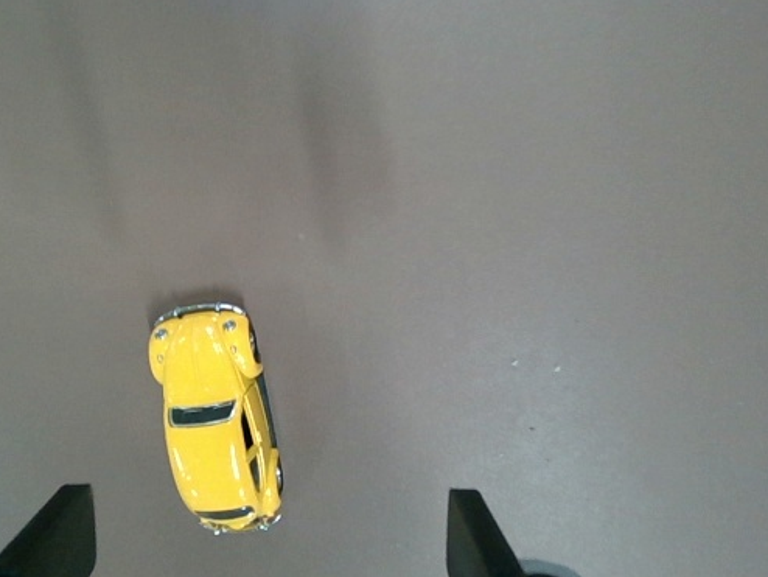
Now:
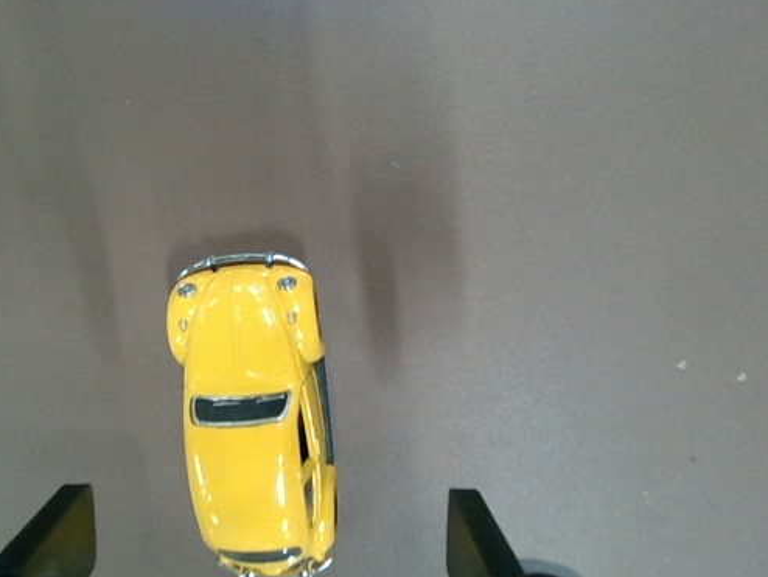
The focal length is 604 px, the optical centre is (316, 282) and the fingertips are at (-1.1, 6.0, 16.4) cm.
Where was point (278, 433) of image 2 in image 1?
[228, 429]
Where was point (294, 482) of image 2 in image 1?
[242, 462]
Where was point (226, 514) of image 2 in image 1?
[201, 488]
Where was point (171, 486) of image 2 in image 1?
[159, 465]
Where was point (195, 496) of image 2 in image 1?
[176, 477]
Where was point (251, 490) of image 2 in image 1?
[215, 470]
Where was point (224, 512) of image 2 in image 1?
[200, 487]
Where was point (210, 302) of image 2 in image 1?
[178, 340]
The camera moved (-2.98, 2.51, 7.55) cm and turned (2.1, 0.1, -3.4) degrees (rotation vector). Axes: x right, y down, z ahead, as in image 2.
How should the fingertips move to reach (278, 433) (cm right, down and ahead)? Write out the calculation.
Same point in image 1: (228, 429)
Lens distortion: small
Corrected for the turn = (228, 429) rotated by (-2.1, -0.1, 3.4) degrees = (217, 447)
Parallax in x = 217 − 278 = -61 px
Pixels from centre = 217 − 316 = -99 px
Depth = (focal length × move right − pixels from centre × move ahead) ÷ parallax = (604 × (-2.98) − (-99) × 7.55) ÷ (-61) = (-1799.92 − (-747.45)) ÷ (-61) = -1052.47 ÷ (-61) = 17.3 cm
Right of the camera = (x − centre x) × depth ÷ focal length = (278 − 316) × 17.3 ÷ 604 = -1.1 cm
Down from the camera = (y − centre y) × depth ÷ focal length = (433 − 282) × 17.3 ÷ 604 = 4.3 cm
From the fingertips = (right, down, depth) − fingertips = (-1.1, 4.3, 17.3) − (-1.1, 6.0, 16.4) = (0.0, -1.7, 0.9) cm
Would the fingertips close on that exact spot? maybe
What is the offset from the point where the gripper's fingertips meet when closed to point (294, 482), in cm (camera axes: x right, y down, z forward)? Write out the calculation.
Same point in image 1: (242, 462)
Lens distortion: small
Corrected for the turn = (242, 462) rotated by (-2.1, -0.1, 3.4) degrees = (229, 482)
Parallax in x = 229 − 294 = -65 px
Pixels from centre = 229 − 316 = -87 px
Depth = (focal length × move right − pixels from centre × move ahead) ÷ parallax = (604 × (-2.98) − (-87) × 7.55) ÷ (-65) = (-1799.92 − (-656.85)) ÷ (-65) = -1143.07 ÷ (-65) = 17.6 cm
Right of the camera = (x − centre x) × depth ÷ focal length = (294 − 316) × 17.6 ÷ 604 = -0.6 cm
Down from the camera = (y − centre y) × depth ÷ focal length = (482 − 282) × 17.6 ÷ 604 = 5.8 cm
From the fingertips = (right, down, depth) − fingertips = (-0.6, 5.8, 17.6) − (-1.1, 6.0, 16.4) = (0.5, -0.2, 1.2) cm
Would the fingertips close on that exact spot? maybe
